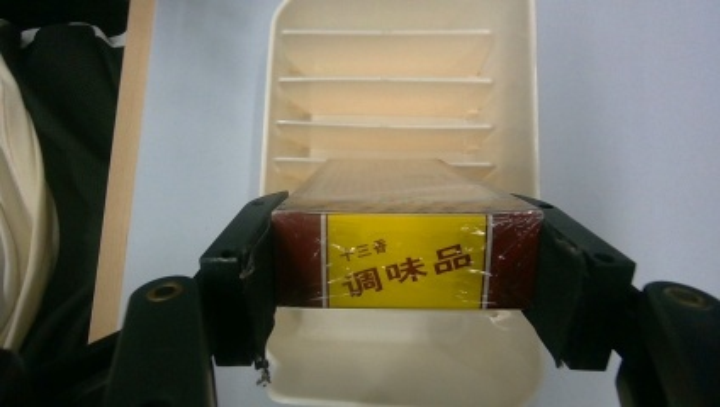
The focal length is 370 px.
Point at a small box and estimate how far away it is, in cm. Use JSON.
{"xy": [401, 236], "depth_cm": 8.0}
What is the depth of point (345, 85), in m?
0.213
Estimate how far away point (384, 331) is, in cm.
25.1
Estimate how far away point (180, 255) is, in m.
0.267
